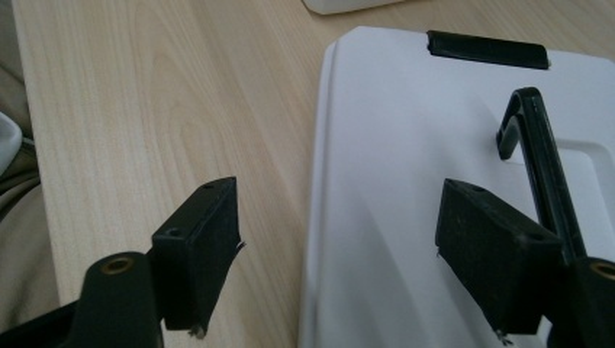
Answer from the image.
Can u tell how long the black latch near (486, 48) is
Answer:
It's about 6.8 cm long.
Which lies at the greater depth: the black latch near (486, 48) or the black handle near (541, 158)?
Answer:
My answer is the black latch.
